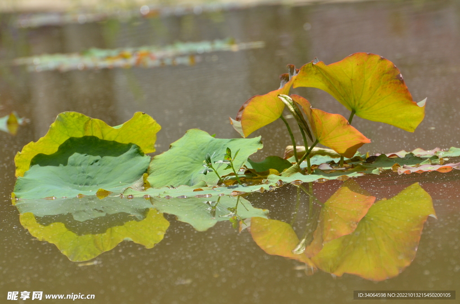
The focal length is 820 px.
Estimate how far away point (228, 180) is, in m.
1.77
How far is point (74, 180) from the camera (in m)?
1.81
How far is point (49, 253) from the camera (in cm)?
152.0
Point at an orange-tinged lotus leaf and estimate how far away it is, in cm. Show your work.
Location: (365, 89)
Opposite edges: (305, 64), (423, 112)
Span in the image = √((423 - 305)² + (112 - 64)²) = 127 px
True span ≈ 27.0 cm
Depth = focal length · true span / span in the image = 820 · 27.0 / 127 = 174.3 cm
